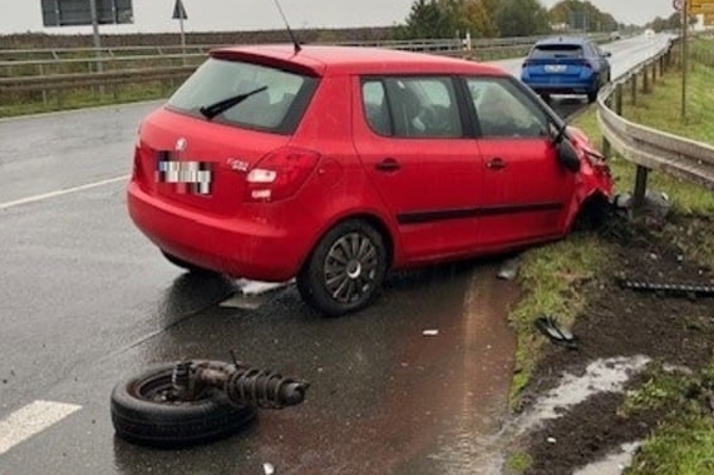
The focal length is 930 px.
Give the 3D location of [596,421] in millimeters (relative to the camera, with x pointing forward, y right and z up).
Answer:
(4438, 1155, -890)

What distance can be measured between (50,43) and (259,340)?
38841 millimetres

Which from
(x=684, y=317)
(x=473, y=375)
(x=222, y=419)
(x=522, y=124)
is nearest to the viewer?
(x=222, y=419)

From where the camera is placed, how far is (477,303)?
6317 mm

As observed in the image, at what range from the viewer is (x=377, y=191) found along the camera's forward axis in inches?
238

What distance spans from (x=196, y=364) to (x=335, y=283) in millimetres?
1676

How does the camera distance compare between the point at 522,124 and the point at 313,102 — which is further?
the point at 522,124

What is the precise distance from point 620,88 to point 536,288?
33.1 feet

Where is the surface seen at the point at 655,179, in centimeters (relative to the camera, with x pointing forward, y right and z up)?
(1036, 339, 65)

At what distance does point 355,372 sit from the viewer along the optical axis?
511 centimetres

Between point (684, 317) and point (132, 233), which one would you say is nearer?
point (684, 317)

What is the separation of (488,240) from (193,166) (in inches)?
90.9

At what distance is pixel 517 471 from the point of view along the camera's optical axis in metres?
4.01

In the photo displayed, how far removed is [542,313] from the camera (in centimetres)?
588

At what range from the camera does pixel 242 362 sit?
5.21 metres

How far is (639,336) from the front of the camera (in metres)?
5.67

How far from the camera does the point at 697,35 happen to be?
7711 centimetres

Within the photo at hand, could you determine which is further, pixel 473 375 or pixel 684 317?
pixel 684 317

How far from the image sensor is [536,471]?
13.1ft

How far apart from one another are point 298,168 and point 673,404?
2525 mm

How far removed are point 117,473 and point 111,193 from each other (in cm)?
662

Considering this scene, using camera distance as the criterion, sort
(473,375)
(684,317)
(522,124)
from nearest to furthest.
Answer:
(473,375)
(684,317)
(522,124)

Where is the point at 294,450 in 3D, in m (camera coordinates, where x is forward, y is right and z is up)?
(4.21, -0.28, -0.95)
